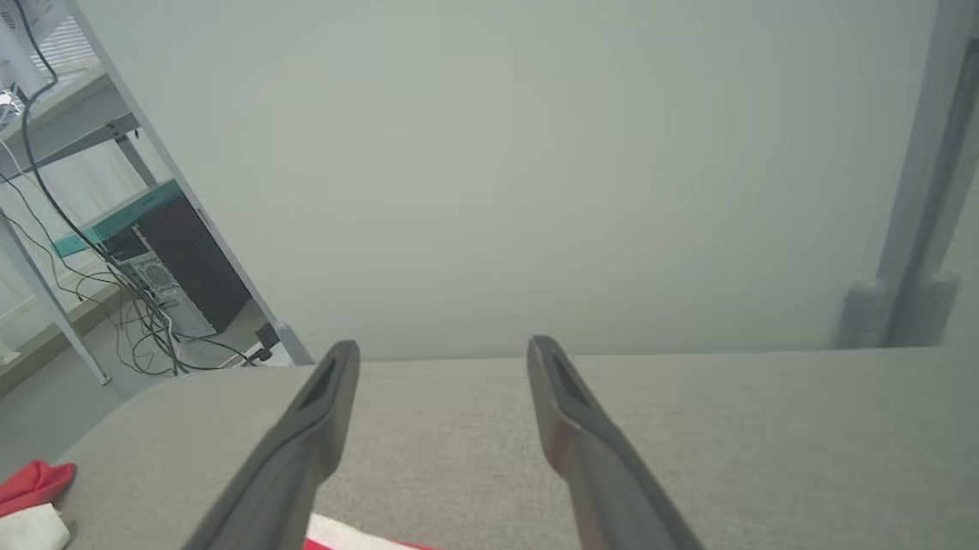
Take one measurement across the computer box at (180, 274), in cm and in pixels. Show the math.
Actual span ≈ 44.3 cm
Opposite edges: (141, 216), (219, 332)
Span in pixels = √((219 − 141)² + (332 − 216)²) = 140 px
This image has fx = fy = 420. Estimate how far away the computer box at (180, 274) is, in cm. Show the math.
Distance = focal length × actual span ÷ span in pixels = 420 × 44.3 ÷ 140 = 132.9 cm
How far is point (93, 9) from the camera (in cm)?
54.8
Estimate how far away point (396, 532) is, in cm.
25.1
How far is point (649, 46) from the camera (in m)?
0.412
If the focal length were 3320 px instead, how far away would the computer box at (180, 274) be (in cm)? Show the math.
Distance = focal length × actual span ÷ span in pixels = 3320 × 44.3 ÷ 140 = 1050.5 cm
